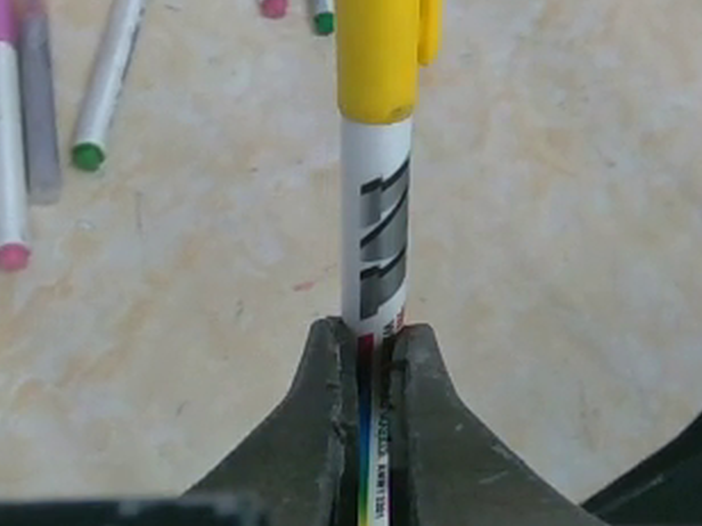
From where the camera sits, does the surface at (39, 35) lie nearer than the surface at (659, 14)?
Yes

The surface at (215, 190) is how far from the camera?
The depth is 378 mm.

what is distance of the surface at (265, 299) to the camera
Close to 370 mm.

For the log: distance between the surface at (39, 35) and the surface at (215, 190)?
I get 94 mm.

Please verify whether the lens is less than 610 mm from the surface at (274, 126).
Yes

Find the depth of the surface at (329, 522).
76 mm, roughly.

